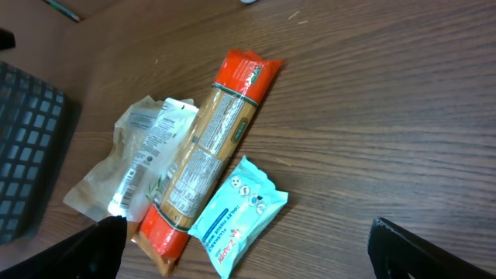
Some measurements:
> Quick sanity check: is the mint-green packet closer than 0.076 metres to the end effector tips? Write 1 for yes and 0 for no.
0
